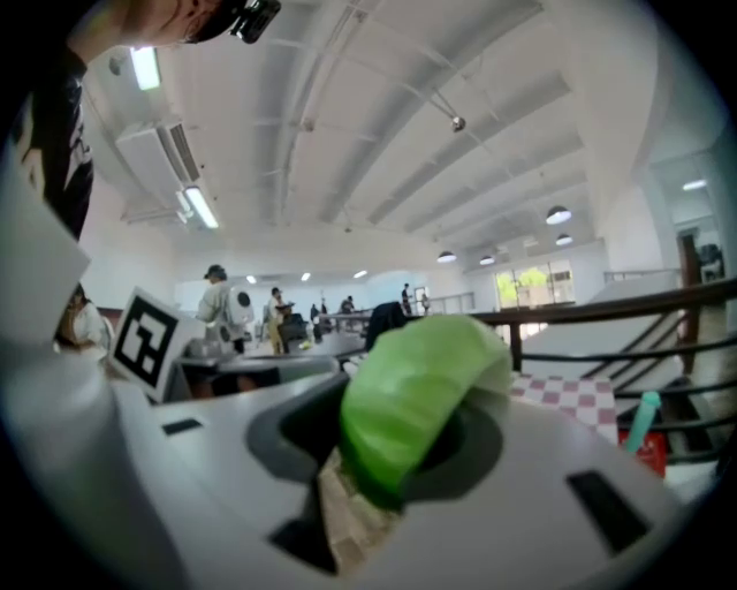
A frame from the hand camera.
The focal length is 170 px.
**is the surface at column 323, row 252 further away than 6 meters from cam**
no

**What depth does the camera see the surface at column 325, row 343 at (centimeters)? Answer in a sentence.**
From the lens, the surface at column 325, row 343 is about 205.3 centimeters away.

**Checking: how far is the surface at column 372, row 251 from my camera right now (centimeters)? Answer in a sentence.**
In this image, the depth of the surface at column 372, row 251 is roughly 544.8 centimeters.

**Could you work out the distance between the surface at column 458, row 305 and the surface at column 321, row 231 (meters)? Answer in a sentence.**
As the crow flies, the surface at column 458, row 305 to the surface at column 321, row 231 is 6.188 meters.

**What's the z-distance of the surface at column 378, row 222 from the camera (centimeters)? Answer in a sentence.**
The surface at column 378, row 222 lies at roughly 526.3 centimeters from the camera.

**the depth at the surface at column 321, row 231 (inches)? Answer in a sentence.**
The distance between the lens and the surface at column 321, row 231 is 186.6 inches.

